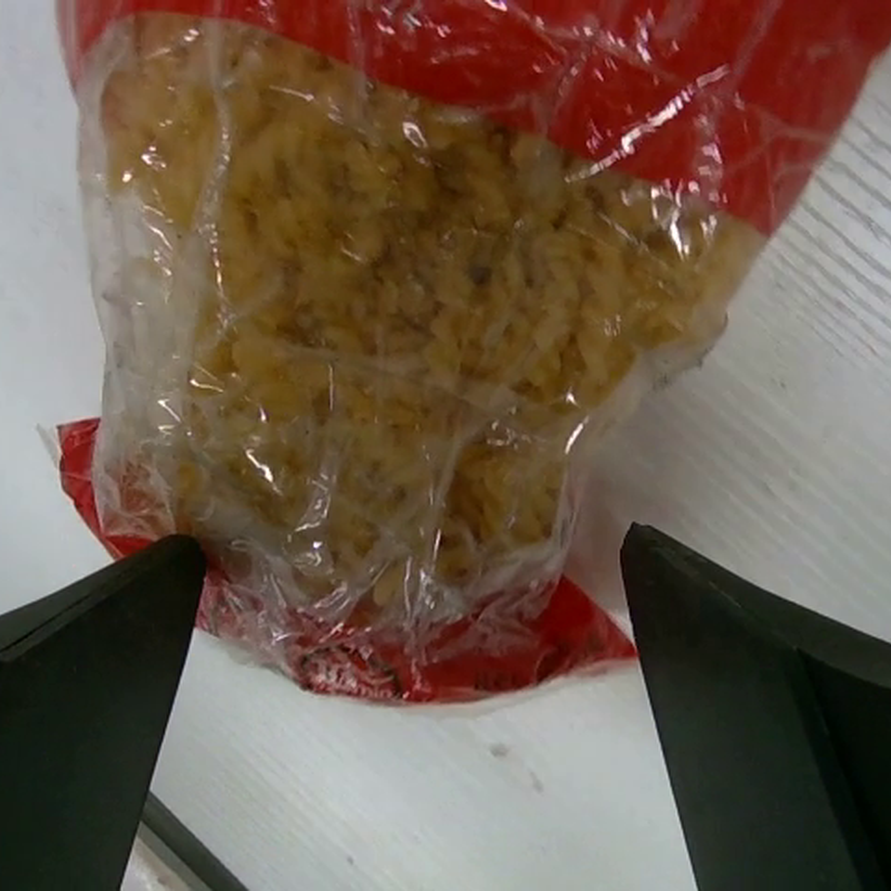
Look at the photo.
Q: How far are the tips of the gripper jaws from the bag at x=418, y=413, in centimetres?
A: 3.6cm.
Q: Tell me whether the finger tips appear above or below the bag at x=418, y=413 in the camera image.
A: Below.
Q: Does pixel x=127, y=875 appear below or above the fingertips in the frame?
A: Below.
